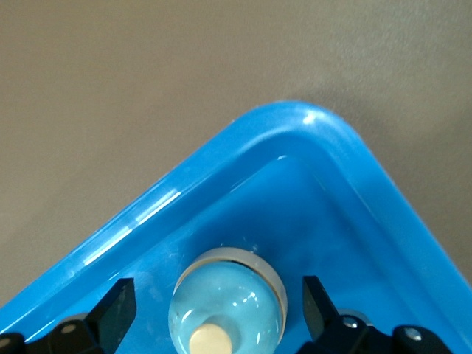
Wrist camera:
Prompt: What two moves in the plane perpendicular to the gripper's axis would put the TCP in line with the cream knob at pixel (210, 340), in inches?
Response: 0.1 left, then 0.4 down

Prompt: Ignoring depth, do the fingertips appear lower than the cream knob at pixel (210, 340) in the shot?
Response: no

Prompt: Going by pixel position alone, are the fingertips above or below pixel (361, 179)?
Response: below

